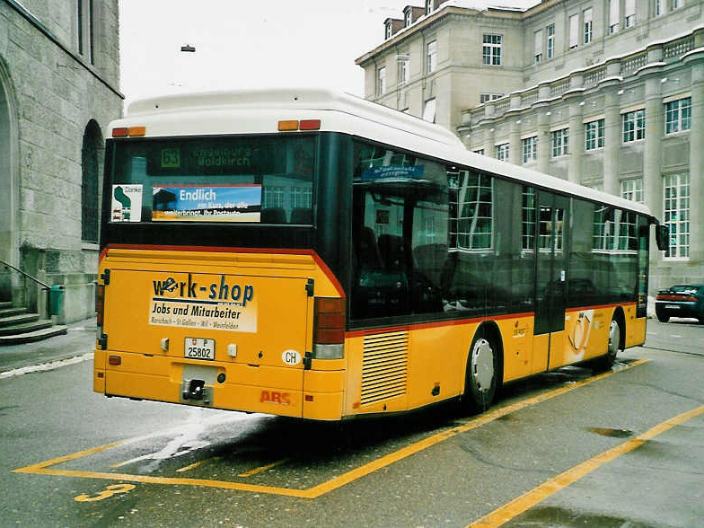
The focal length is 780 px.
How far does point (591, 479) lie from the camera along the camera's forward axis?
644 centimetres

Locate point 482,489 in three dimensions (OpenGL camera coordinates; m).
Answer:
(1.01, -1.75, -6.04)

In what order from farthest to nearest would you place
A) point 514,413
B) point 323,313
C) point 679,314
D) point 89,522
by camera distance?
1. point 679,314
2. point 514,413
3. point 323,313
4. point 89,522

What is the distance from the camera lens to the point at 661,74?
121 ft

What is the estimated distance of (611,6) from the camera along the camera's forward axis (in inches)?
1800

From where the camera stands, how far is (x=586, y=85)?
42.7 meters

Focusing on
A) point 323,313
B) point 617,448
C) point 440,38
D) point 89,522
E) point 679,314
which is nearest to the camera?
point 89,522

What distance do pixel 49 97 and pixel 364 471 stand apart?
17052mm

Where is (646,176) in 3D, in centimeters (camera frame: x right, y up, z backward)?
(1412, 420, -3759)

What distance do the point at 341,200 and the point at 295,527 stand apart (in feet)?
8.91

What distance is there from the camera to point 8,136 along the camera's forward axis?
18112 millimetres

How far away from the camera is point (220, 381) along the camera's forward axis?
6.77m

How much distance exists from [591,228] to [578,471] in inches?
265

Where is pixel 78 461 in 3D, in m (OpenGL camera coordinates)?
(-2.39, -1.72, -6.73)

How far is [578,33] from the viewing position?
4932 centimetres

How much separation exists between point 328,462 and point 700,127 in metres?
32.7

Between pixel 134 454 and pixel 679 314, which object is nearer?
pixel 134 454

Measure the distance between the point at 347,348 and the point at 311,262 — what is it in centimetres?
80

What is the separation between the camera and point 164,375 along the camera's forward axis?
6948 millimetres

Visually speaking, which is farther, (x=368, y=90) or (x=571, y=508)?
(x=368, y=90)

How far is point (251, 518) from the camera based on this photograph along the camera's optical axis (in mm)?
5176

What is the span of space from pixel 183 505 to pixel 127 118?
3777 mm
